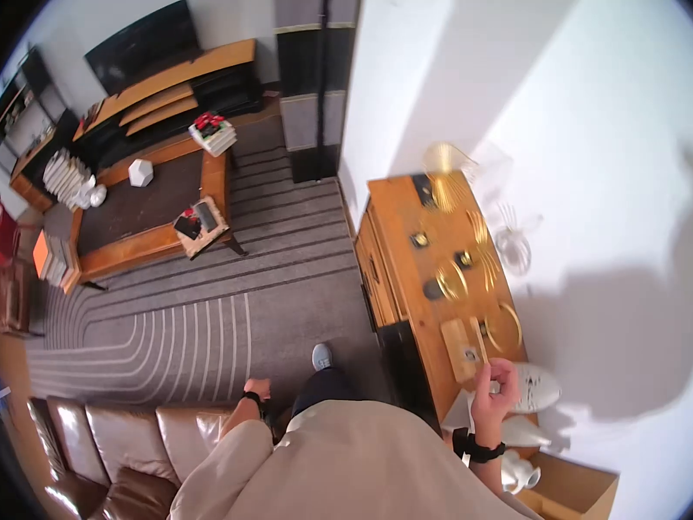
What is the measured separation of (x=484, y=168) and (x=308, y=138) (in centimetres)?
93.7

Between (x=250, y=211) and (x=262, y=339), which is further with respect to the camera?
(x=250, y=211)

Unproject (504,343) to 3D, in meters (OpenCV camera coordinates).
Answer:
(0.507, 0.272, 0.724)

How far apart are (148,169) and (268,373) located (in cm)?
139.9

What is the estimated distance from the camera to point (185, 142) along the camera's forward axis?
1.323 metres

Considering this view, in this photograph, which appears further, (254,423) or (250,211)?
(250,211)

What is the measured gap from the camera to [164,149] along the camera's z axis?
1309 millimetres

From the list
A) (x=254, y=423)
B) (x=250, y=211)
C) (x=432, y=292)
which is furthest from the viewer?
(x=250, y=211)

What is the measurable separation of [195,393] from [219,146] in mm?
1483

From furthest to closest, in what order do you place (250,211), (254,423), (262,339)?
(250,211)
(262,339)
(254,423)

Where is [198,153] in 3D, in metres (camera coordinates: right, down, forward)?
(-0.903, -0.636, 1.333)

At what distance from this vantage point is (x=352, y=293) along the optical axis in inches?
64.20

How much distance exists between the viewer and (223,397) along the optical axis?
137.0 cm

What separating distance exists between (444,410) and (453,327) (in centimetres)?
27.3

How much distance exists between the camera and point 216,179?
128.1cm

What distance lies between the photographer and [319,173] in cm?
174.8

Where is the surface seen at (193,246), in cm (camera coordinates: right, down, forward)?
(-73.6, -6.3, 113.1)

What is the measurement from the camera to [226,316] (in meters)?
1.519

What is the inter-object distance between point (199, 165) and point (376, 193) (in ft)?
3.480

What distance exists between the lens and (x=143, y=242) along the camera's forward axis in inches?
42.99

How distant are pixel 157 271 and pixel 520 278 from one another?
1901 millimetres

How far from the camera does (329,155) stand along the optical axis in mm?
1607
